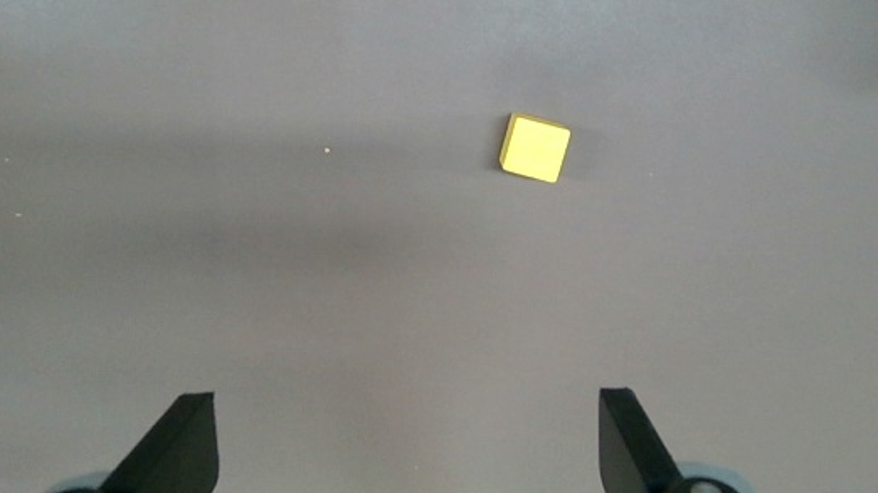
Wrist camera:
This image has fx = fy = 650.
Move the jaws to point at the yellow block: how far each way?
(A) left 9.0 cm, up 2.9 cm
(B) right 9.0 cm, up 2.9 cm
(C) left 9.0 cm, down 2.9 cm
(D) right 9.0 cm, down 2.9 cm
B
Along the tool's pointing axis, how far past the tip is the yellow block?
(A) 20.8 cm
(B) 42.4 cm
(C) 29.7 cm
B
